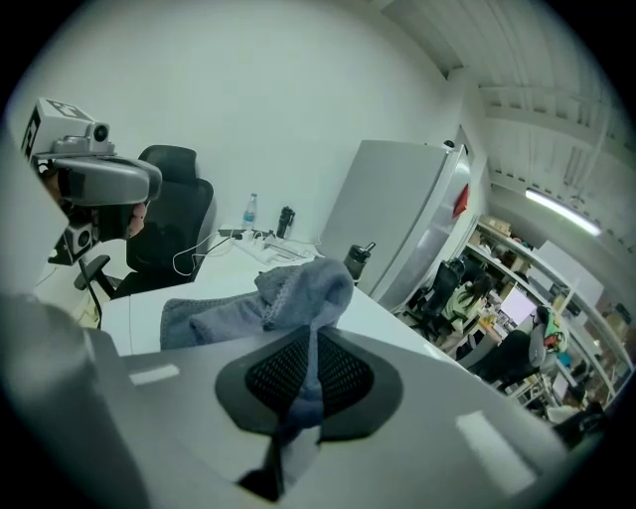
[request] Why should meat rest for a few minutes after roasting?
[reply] Resting lets the juices settle back through the meat so fewer run out when it is cut.
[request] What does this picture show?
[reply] A fisheye view from a gripper shows a blue-grey cloth on a white table, with an office chair, a tall light-grey cabinet-like unit and a busy work area in the background.
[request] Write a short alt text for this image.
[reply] Wide-angle view of a gripper at a white table with a crumpled blue-grey cloth in an office.
[request] Find the distance between the spot at (436,221) and the camera. [cm]
[reply] around 49.0 cm
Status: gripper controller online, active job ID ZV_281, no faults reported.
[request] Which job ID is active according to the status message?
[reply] The active job ID is ZV_281.
[request] Determine whether the spot at (261,165) is positioned farther from the camera than the point at (289,293). Return a boolean.
[reply] true
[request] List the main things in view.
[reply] Cloth, white table, office chair, bottles, cables, tall grey unit, shelves, monitor
